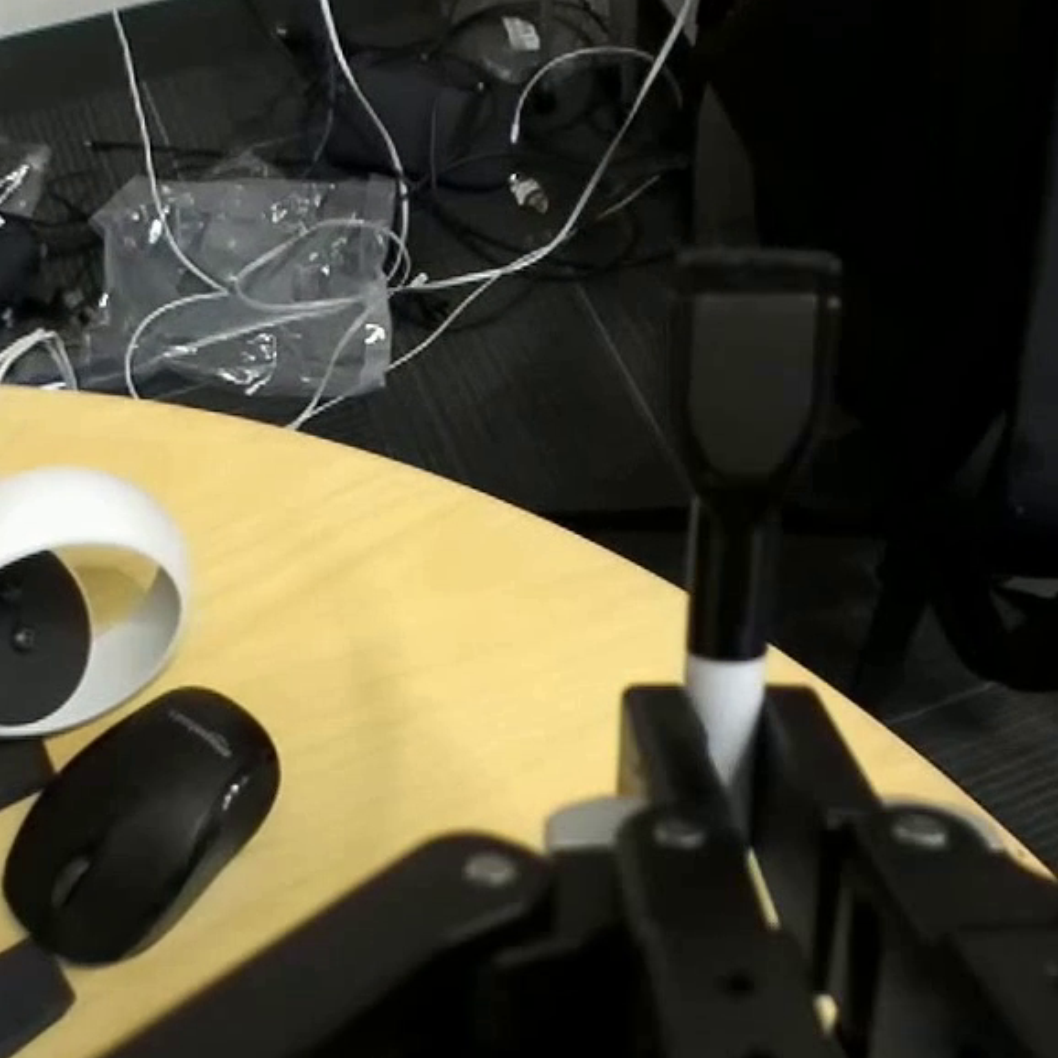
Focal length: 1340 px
* **object width the black mouse seen at (x=140, y=826) (centimetres):** 5.9
* **real length of the black mouse seen at (x=140, y=826) (centimetres):** 9.6
* **nearer to lens (the sharpie seen at (x=733, y=577) / the white controller seen at (x=41, y=604)):** sharpie
* **measured depth of the black mouse seen at (x=140, y=826) (centimetres):** 41.2
